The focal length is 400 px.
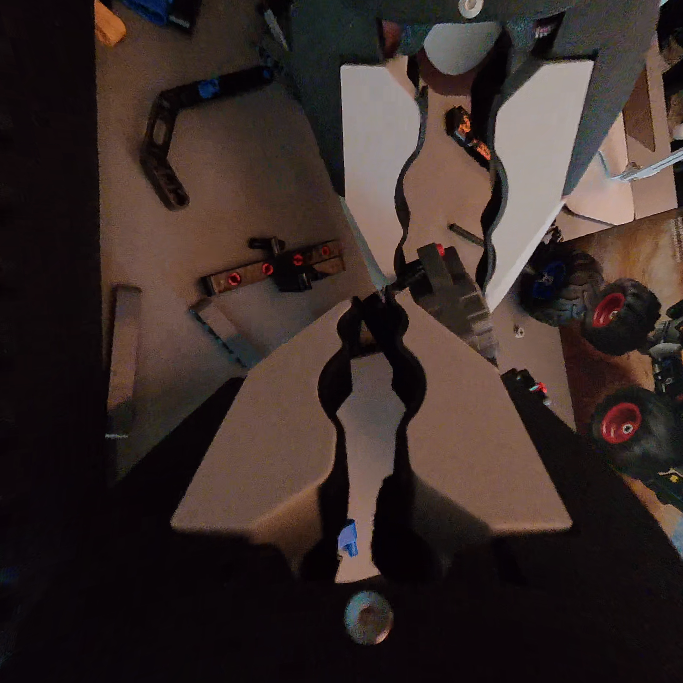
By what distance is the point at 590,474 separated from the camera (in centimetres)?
6.9

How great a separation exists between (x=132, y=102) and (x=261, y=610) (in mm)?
186

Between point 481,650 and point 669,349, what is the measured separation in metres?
0.303

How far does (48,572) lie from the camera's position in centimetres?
12.4

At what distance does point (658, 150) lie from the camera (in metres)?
0.498

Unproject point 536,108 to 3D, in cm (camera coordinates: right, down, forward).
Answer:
(5.9, -7.0, 11.5)

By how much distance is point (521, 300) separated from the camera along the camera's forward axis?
0.963ft

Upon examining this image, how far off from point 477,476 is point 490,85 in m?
0.125

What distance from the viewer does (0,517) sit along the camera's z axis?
0.394 ft

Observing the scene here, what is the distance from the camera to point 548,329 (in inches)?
12.41

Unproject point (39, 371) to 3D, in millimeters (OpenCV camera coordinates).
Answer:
(-88, 8, 128)

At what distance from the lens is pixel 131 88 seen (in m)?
0.166

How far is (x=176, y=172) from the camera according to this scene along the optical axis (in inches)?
6.81

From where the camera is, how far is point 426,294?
15.0 cm

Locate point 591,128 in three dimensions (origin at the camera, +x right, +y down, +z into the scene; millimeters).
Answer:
(76, -65, 115)
